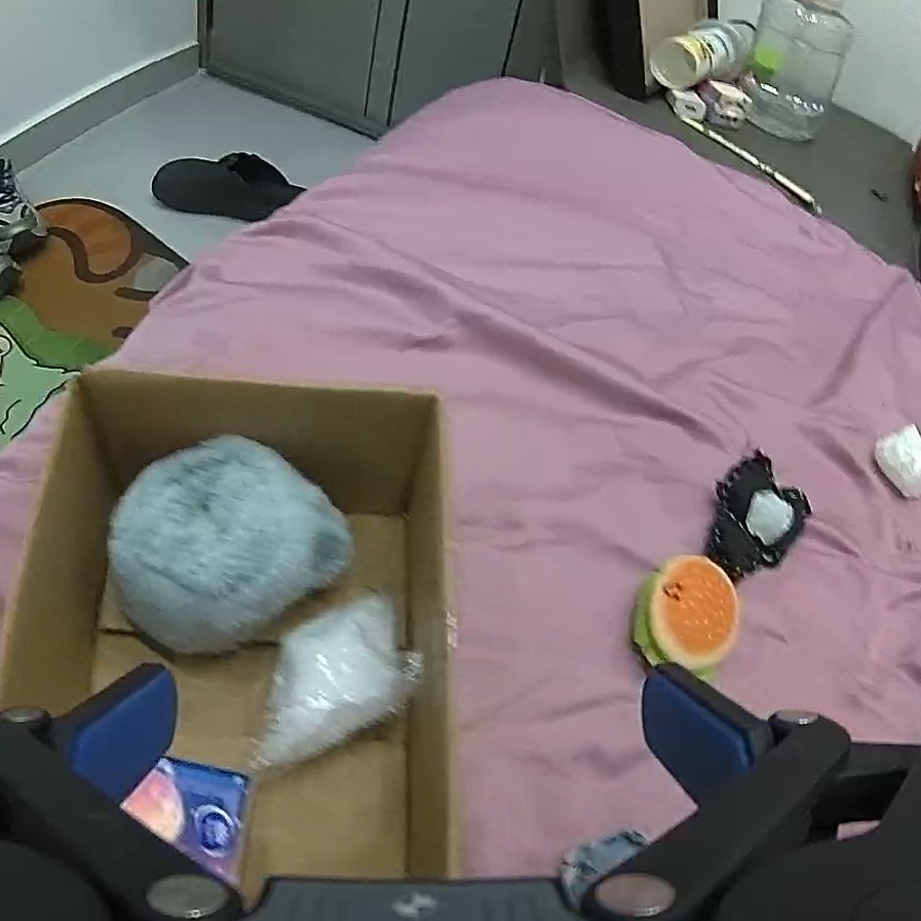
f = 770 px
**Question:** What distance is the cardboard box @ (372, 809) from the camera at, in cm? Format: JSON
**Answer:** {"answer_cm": 29.3}

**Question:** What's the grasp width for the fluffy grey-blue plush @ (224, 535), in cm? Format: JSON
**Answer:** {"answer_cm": 9.1}

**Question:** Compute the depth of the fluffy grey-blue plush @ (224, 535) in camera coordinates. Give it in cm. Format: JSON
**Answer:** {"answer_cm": 28.1}

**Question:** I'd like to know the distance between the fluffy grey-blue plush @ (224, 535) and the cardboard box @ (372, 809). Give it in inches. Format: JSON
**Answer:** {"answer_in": 5.0}

